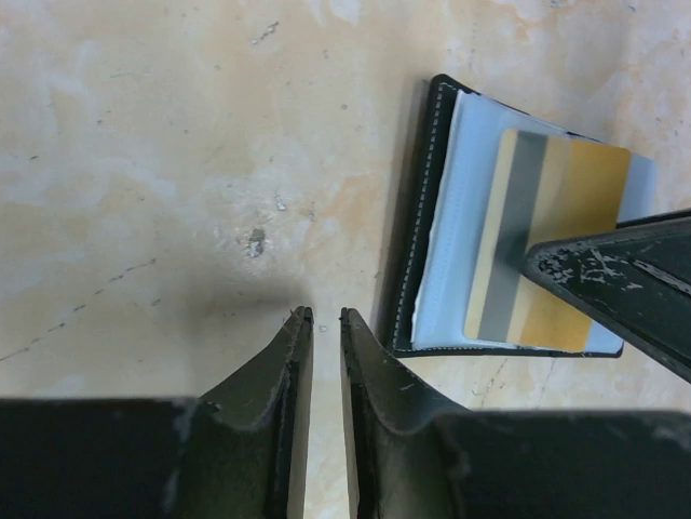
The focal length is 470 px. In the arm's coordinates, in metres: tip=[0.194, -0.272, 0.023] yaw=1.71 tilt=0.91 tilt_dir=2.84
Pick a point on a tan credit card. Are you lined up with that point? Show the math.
Tan credit card: pixel (560, 175)
Spot straight below the gripper: (306, 313)
Error right in the image: about 0.102 m
Error up in the image: about 0.050 m
Image right, in the arm's axes = (cos(yaw), sin(yaw)) = (cos(1.71), sin(1.71)) = (-0.139, 0.990)
Image up, in the arm's axes = (-sin(yaw), cos(yaw)) = (-0.990, -0.139)
Move = error right * image right + error up * image up = 0.102 * (-0.139, 0.990) + 0.050 * (-0.990, -0.139) = (-0.064, 0.094) m
Goal = tip + move = (0.194, -0.272) + (-0.064, 0.094) = (0.130, -0.178) m
Distance to move = sqrt((-0.064)^2 + 0.094^2) = 0.114 m
Lined up (within 0.02 m)? 0.114 >= 0.02, so no
